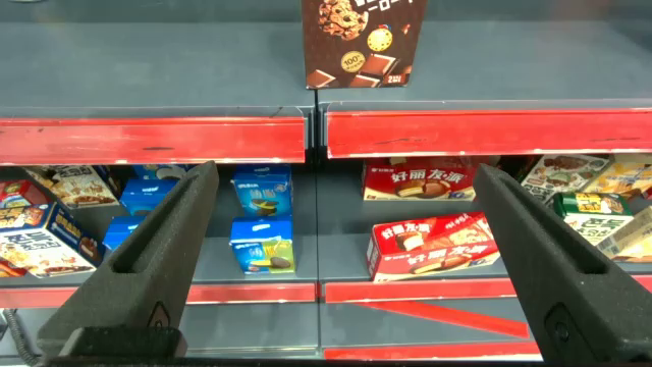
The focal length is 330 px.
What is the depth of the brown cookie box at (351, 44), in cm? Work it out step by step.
True size ≈ 9.6 cm
Endpoints: (304, 44), (417, 44)
Apparent size = 417 - 304 = 113 px
Depth = focal length * true size / apparent size = 330 * 9.6 / 113 = 28.0 cm
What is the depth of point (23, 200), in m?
0.599
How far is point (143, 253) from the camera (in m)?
0.084
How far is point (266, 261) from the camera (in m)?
0.576
